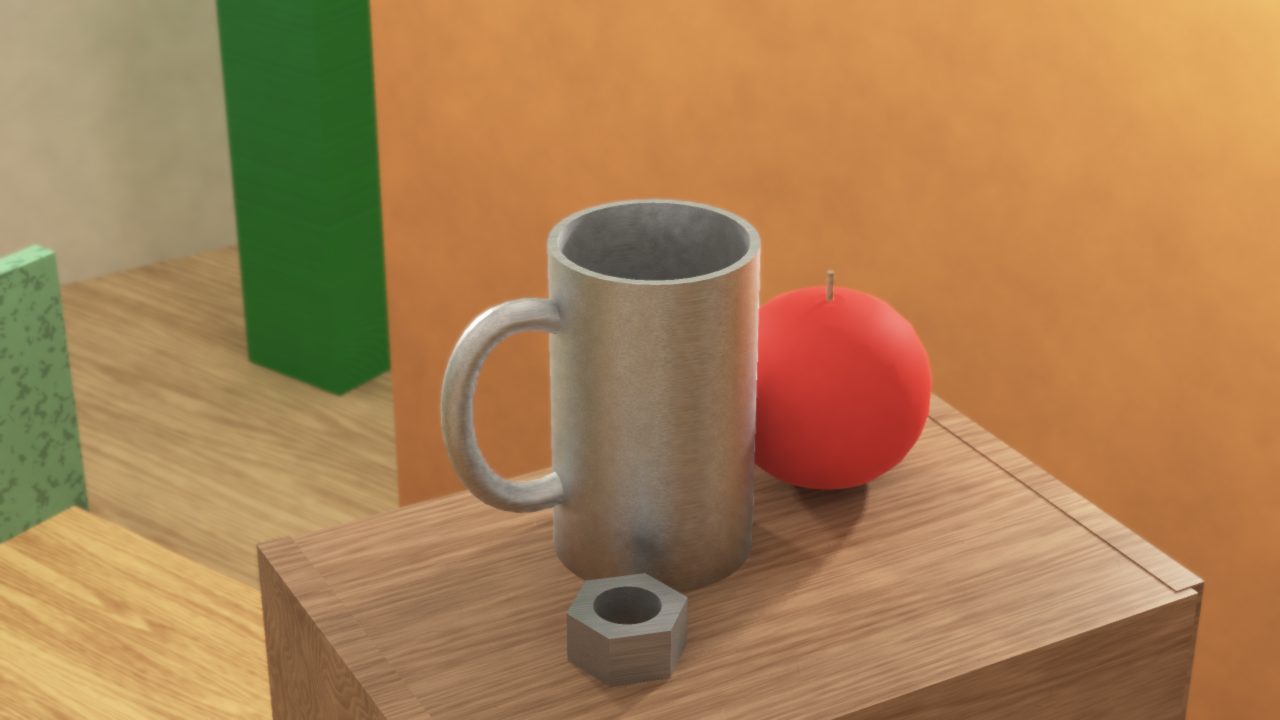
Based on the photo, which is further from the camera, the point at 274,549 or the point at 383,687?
the point at 274,549

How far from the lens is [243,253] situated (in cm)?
315.4

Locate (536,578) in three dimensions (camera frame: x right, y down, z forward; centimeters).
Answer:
(-3.3, 6.9, 68.9)

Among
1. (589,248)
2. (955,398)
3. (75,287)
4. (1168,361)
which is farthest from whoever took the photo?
(75,287)

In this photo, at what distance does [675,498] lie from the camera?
66.5 centimetres

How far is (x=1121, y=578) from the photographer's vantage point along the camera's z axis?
689 millimetres

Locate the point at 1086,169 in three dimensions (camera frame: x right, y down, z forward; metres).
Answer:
(0.273, -0.116, 1.324)

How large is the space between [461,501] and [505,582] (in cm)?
5.3

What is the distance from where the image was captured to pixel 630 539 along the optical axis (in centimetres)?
67.2

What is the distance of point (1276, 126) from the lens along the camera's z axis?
124.0cm

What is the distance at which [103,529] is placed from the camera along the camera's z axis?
1.48 m

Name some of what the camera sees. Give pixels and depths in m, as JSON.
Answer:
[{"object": "nut", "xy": [627, 629], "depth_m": 0.633}]

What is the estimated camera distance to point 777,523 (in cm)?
71.9

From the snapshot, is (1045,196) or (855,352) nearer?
(855,352)

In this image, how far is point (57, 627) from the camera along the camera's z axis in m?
1.38

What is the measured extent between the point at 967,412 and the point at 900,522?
739 millimetres

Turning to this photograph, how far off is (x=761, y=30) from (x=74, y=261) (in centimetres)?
228.2

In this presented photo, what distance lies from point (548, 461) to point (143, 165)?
196.0 centimetres
